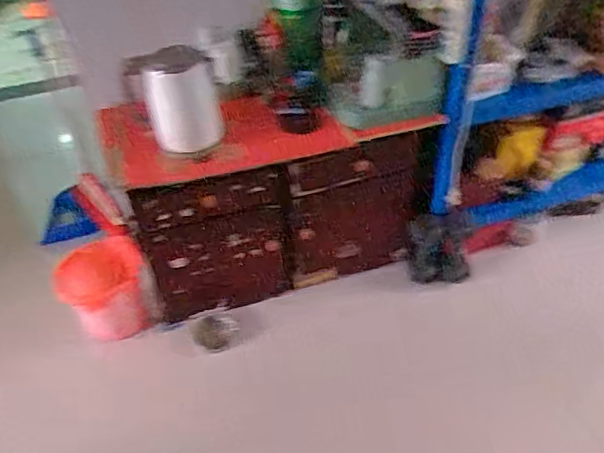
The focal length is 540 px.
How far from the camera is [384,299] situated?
1749 millimetres

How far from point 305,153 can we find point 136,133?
421mm

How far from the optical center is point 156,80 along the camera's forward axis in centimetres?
115.4

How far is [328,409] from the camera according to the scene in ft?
5.719

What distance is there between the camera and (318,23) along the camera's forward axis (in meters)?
1.376

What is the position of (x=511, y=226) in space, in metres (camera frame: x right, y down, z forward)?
(0.687, 0.001, 1.757)

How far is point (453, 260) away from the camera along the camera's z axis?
1715 mm

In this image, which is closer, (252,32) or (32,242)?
(252,32)

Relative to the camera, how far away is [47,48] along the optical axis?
6.203 ft

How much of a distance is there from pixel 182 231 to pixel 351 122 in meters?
0.531

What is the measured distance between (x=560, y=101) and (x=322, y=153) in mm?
740

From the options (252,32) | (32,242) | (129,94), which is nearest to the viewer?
(129,94)

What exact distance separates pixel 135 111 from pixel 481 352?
1.323 m

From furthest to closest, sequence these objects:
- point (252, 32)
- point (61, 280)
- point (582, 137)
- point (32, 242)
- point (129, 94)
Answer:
point (32, 242)
point (582, 137)
point (61, 280)
point (252, 32)
point (129, 94)

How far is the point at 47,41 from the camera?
186.0 cm

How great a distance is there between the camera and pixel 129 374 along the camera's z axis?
1.552 m

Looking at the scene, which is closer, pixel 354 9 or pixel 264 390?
pixel 354 9

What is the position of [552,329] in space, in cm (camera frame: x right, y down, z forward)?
(85.7, 35.2, 183.3)

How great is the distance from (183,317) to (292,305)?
1.100ft

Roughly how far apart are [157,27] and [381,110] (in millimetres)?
739

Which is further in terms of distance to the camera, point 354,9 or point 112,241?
point 112,241

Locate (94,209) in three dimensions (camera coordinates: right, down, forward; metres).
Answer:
(-0.698, -0.058, 1.800)

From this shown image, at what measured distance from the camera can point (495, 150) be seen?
63.82 inches
